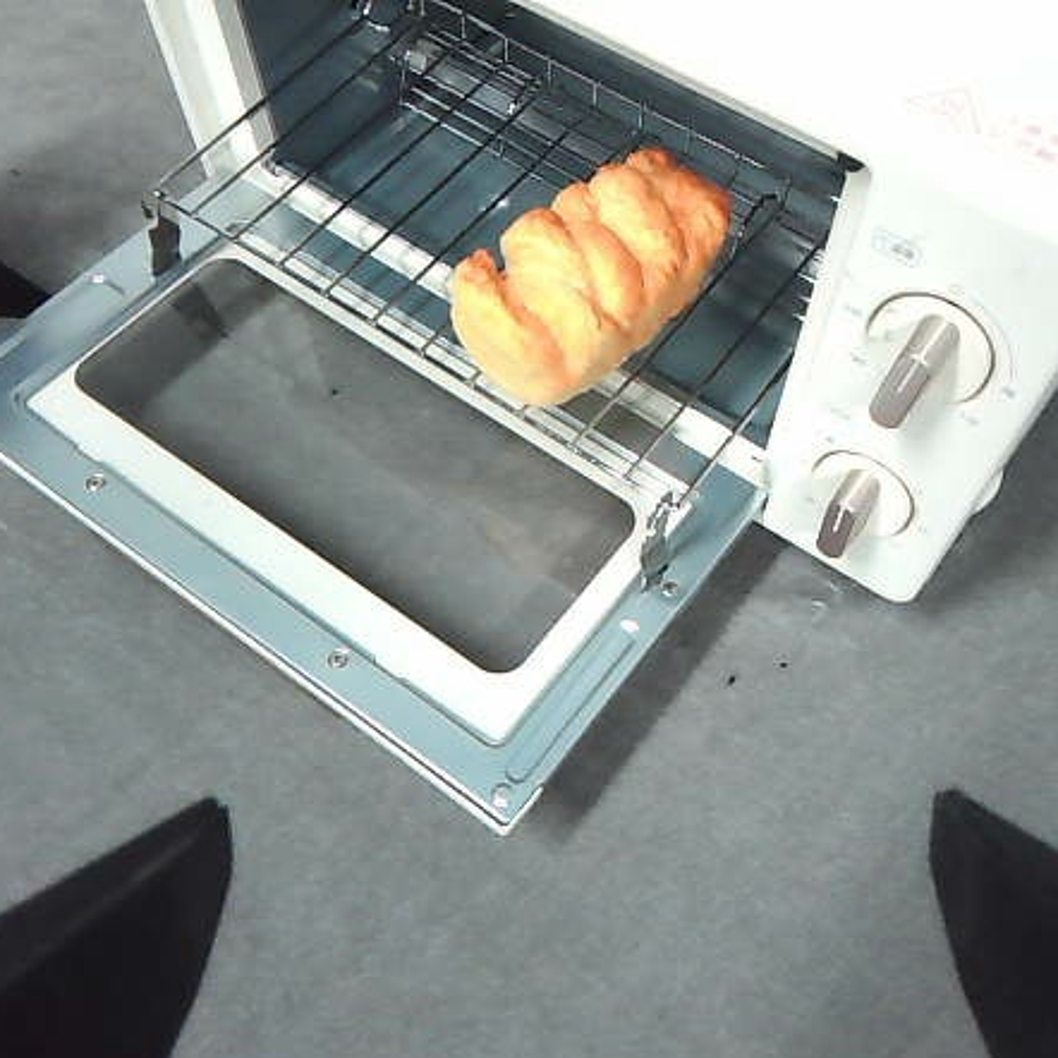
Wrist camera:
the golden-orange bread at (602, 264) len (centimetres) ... 10.8
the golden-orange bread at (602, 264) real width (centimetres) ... 5.6
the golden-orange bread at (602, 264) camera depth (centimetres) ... 36.2
